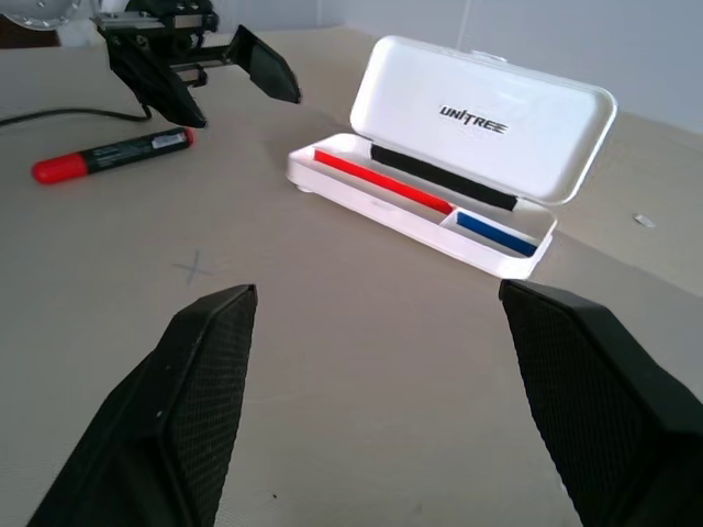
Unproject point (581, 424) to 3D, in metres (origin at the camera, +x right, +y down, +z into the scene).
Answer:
(0.038, 0.026, 0.070)

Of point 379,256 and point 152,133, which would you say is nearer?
point 379,256

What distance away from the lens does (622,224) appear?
33.9cm

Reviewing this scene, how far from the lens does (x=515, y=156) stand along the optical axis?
0.311 m

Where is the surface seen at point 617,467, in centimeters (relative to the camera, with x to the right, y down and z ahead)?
(4.0, 3.0, 6.3)

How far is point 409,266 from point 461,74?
15.4 cm

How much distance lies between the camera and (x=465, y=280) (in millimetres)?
274

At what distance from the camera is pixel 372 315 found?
246 millimetres

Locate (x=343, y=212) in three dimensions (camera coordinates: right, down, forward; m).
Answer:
(-0.002, -0.038, 0.322)

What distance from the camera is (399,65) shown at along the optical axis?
0.343 metres

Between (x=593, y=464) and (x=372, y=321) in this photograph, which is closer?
(x=593, y=464)

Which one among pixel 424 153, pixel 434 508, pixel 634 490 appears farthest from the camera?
pixel 424 153

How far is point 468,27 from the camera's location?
0.648 metres

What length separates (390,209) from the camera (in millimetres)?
298

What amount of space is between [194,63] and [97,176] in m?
0.122

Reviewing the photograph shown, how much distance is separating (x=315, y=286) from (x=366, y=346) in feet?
0.178

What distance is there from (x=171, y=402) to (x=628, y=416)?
64mm

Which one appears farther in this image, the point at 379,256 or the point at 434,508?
the point at 379,256

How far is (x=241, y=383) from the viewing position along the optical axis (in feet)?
0.300

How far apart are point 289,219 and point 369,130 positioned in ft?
0.380

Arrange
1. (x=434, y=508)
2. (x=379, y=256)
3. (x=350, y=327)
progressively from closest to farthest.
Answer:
(x=434, y=508), (x=350, y=327), (x=379, y=256)

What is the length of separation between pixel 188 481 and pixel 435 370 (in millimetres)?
170

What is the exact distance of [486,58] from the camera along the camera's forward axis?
311 mm
